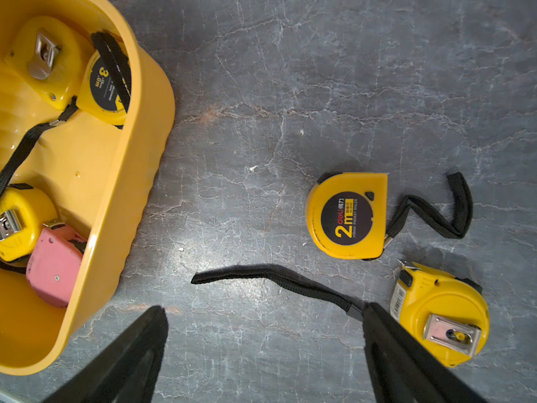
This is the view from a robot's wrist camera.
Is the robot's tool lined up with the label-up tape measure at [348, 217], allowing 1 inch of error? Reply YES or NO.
NO

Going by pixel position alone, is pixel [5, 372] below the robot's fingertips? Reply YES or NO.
YES

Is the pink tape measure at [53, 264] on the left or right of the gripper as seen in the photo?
left

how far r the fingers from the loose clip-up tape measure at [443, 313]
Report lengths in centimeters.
about 14.1 centimeters

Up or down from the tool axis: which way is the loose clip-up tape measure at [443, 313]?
down

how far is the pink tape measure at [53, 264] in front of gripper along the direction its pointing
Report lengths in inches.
about 3.4 inches

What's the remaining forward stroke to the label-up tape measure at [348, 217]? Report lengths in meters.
about 0.073 meters

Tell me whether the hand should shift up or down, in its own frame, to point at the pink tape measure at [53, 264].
down

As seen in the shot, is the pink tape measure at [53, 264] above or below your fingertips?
above

